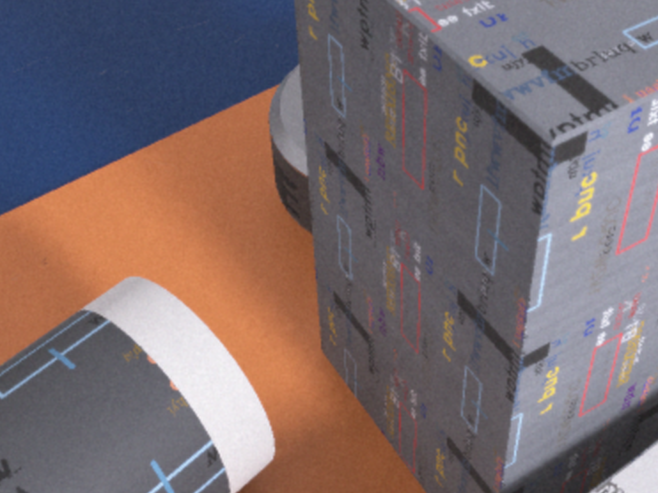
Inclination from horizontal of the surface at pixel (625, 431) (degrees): 90
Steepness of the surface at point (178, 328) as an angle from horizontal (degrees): 13
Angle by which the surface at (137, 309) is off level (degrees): 10
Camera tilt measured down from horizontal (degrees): 47
